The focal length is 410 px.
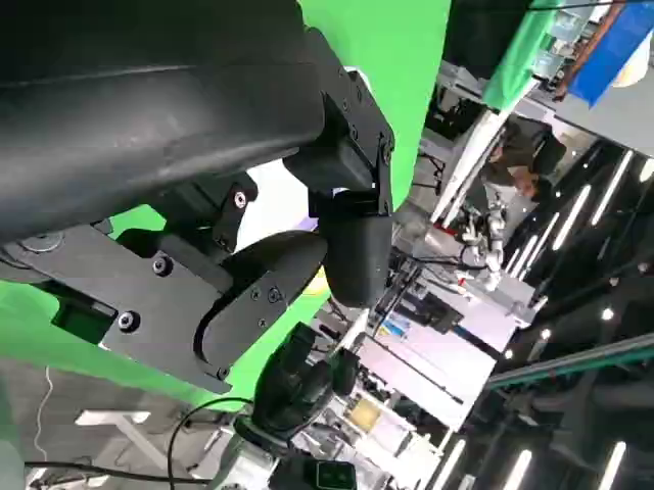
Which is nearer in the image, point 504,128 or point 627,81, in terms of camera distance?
point 627,81

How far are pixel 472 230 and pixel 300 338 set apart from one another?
8.670ft

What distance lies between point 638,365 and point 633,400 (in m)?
0.318

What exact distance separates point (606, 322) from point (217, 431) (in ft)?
10.776

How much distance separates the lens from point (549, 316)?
4241mm

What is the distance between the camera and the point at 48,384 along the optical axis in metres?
1.268

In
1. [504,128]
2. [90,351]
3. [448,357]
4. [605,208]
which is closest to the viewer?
[90,351]

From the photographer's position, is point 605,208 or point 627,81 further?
point 605,208

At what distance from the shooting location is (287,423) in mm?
264

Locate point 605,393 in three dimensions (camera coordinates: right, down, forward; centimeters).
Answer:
(187.0, 101.3, 272.6)

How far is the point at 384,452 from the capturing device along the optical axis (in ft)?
6.227

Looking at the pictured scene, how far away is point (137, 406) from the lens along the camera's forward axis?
1811mm

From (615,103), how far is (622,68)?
1.255 feet

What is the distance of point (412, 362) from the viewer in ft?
11.445

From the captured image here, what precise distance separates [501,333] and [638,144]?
2.604 metres

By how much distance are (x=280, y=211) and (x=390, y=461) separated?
1.858 meters

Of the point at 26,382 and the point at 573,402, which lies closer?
the point at 26,382

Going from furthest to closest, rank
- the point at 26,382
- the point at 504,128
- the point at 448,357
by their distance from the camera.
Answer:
the point at 448,357
the point at 504,128
the point at 26,382

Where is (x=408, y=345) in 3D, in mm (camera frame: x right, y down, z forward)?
(656, 863, 3497)

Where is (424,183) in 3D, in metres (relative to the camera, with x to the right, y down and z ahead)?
(1.042, -0.721, 4.568)

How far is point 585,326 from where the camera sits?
3772 mm

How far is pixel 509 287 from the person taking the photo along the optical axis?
3117mm

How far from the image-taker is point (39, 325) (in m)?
0.214
